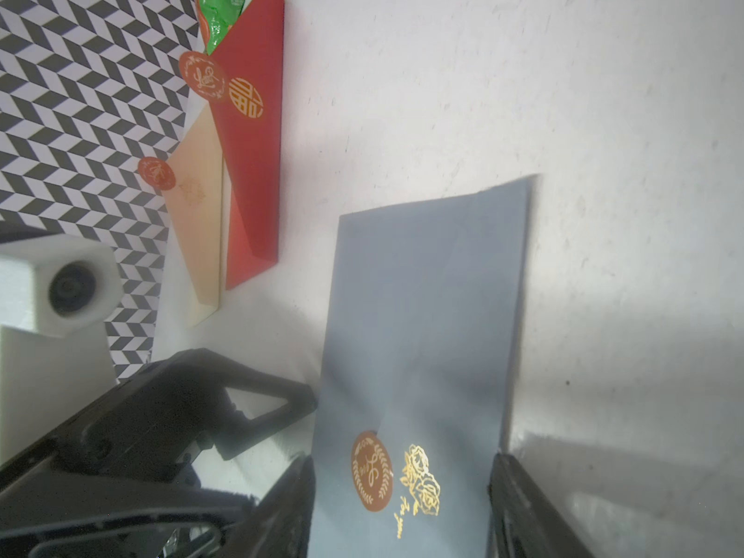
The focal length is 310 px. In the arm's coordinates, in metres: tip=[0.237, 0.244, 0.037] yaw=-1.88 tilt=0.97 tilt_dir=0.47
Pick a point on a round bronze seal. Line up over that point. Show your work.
Round bronze seal: pixel (370, 460)
Where the gripper would land: (438, 450)
Offset right in the image ~ -0.037 m
Offset up in the image ~ -0.012 m
Image right, in the arm's axes = (cos(yaw), sin(yaw)) = (cos(-1.88), sin(-1.88)) = (-0.304, -0.953)
Image up, in the arm's axes = (-sin(yaw), cos(yaw)) = (0.953, -0.304)
Move = offset right * image right + offset up * image up = -0.037 * (-0.304, -0.953) + (-0.012) * (0.953, -0.304) = (0.000, 0.039) m
Target = tip + move = (0.237, 0.244) + (0.000, 0.039) = (0.237, 0.283) m
Length of the move = sqrt(0.000**2 + 0.039**2) = 0.039 m
Lined up already (within 0.02 m)? 0.039 >= 0.02, so no
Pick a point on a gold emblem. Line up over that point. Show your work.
Gold emblem: pixel (246, 97)
Where the gripper would land: (438, 450)
Offset right in the image ~ -0.133 m
Offset up in the image ~ 0.194 m
Image right, in the arm's axes = (cos(yaw), sin(yaw)) = (cos(-1.88), sin(-1.88)) = (-0.304, -0.953)
Image up, in the arm's axes = (-sin(yaw), cos(yaw)) = (0.953, -0.304)
Move = offset right * image right + offset up * image up = -0.133 * (-0.304, -0.953) + 0.194 * (0.953, -0.304) = (0.225, 0.068) m
Target = tip + move = (0.237, 0.244) + (0.225, 0.068) = (0.462, 0.312) m
Length of the move = sqrt(0.225**2 + 0.068**2) = 0.235 m
Lined up already (within 0.02 m)? 0.235 >= 0.02, so no
